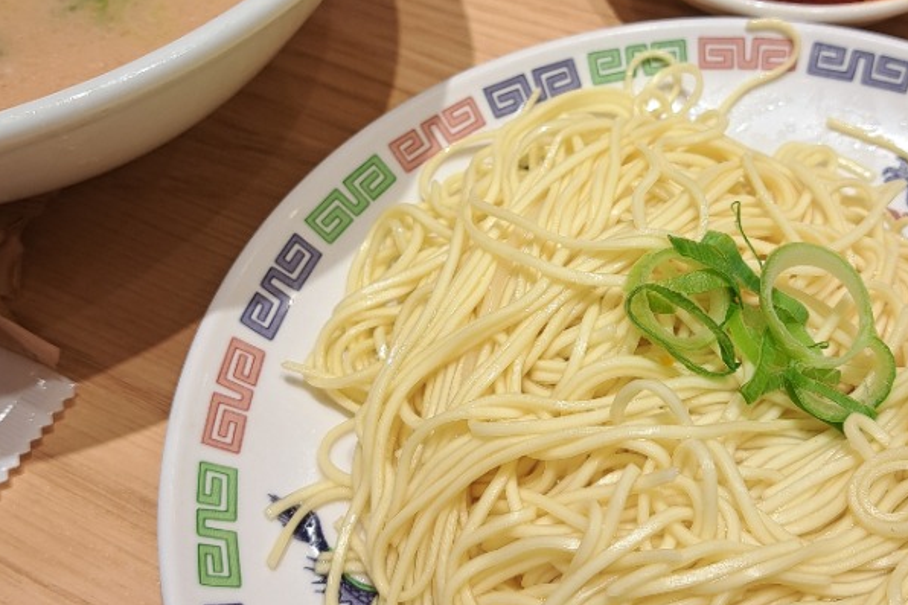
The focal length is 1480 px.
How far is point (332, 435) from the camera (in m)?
0.294
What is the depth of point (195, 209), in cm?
33.7
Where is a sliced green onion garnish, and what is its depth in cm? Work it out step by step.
Position in the image: (759, 325)
Endpoints: (633, 268), (892, 383)
Apparent span = sqrt((892 - 633)**2 + (383 - 268)**2) = 283 px
Real span ~ 5.5 cm
Depth = focal length * real span / apparent span = 1480 * 5.5 / 283 = 28.8 cm
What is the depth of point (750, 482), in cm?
28.4
